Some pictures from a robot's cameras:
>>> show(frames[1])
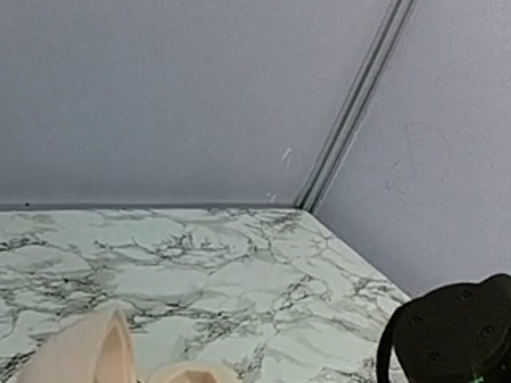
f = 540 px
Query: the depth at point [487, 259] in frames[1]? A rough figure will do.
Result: 80 cm
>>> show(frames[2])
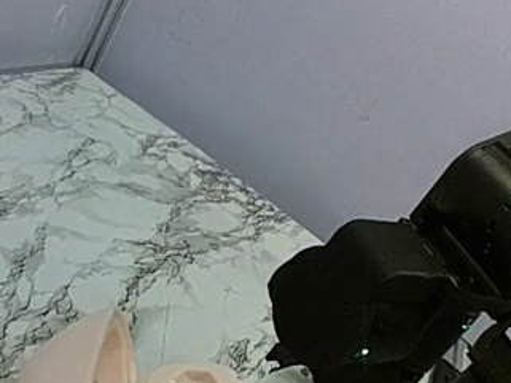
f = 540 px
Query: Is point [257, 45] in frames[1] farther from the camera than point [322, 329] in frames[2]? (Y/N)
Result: Y
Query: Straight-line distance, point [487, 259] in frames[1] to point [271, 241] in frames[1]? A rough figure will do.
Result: 35 cm
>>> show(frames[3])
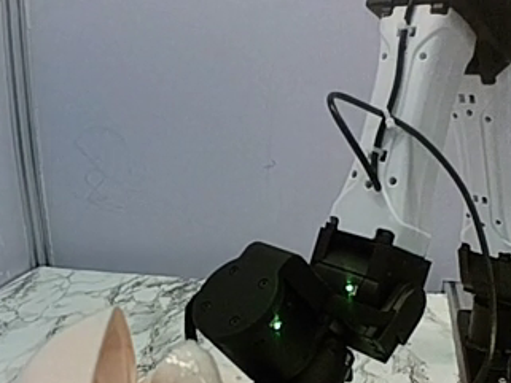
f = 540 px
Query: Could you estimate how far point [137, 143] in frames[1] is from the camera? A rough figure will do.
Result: 70 cm
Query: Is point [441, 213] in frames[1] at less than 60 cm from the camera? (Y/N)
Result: N
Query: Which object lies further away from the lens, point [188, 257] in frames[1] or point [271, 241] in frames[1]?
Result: Point [271, 241] in frames[1]
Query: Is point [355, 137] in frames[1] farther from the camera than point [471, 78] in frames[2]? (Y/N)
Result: Y
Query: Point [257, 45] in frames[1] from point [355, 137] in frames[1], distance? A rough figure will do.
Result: 31 cm
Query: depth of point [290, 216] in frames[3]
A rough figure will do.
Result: 84 cm
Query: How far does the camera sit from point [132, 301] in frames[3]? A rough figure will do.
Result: 76 cm
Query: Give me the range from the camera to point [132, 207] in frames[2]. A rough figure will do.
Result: 59 cm
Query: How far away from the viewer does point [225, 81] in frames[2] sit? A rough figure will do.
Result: 84 cm
